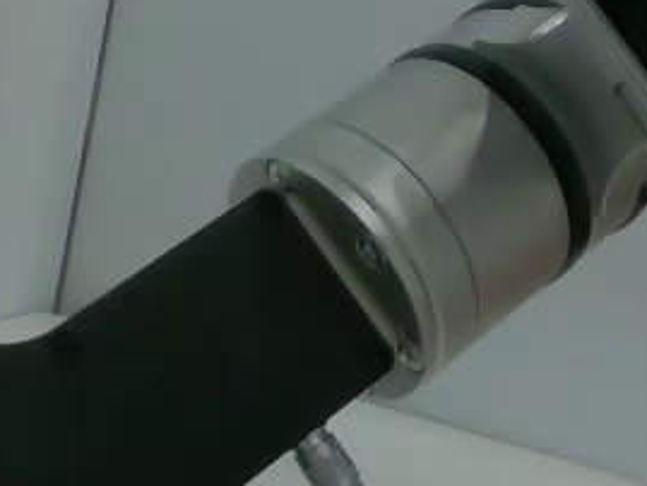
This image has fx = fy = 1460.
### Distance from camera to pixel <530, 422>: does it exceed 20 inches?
Yes

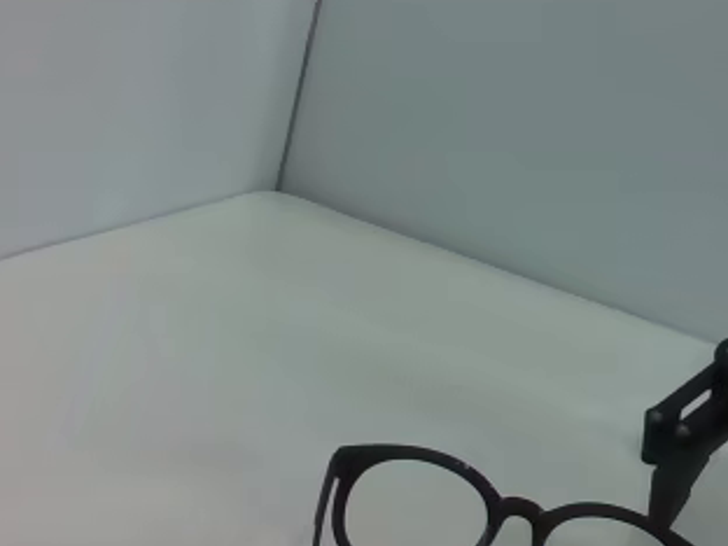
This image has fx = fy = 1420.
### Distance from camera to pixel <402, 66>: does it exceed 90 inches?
No

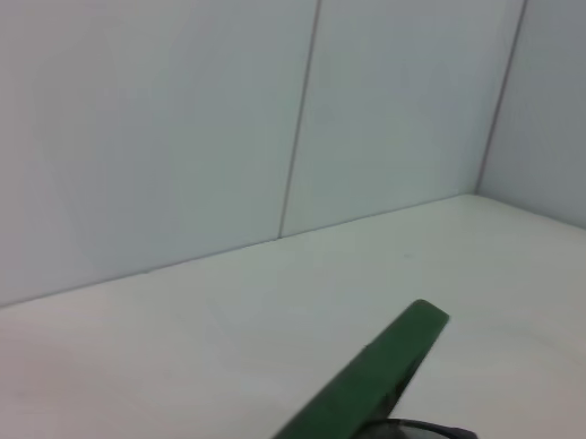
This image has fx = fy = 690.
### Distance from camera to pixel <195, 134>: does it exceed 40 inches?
No

